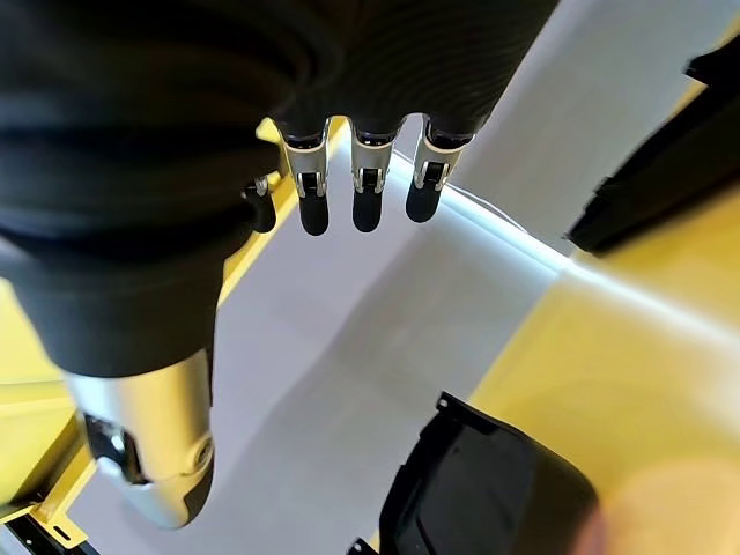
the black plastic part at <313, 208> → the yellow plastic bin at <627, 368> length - 20 cm.
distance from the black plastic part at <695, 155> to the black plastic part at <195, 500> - 33 cm.
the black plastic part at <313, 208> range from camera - 17 cm.
